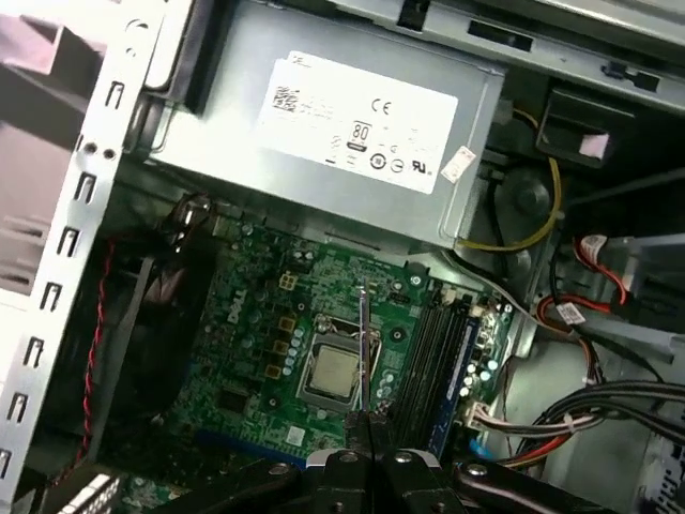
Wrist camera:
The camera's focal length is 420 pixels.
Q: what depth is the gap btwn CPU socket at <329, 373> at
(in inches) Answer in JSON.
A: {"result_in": 12.3}
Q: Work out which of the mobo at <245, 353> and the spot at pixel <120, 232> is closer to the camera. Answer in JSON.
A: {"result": "spot at pixel <120, 232>"}
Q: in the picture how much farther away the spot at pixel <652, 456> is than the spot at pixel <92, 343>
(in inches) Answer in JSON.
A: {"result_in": 6.4}
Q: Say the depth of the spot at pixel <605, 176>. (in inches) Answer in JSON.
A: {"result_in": 11.7}
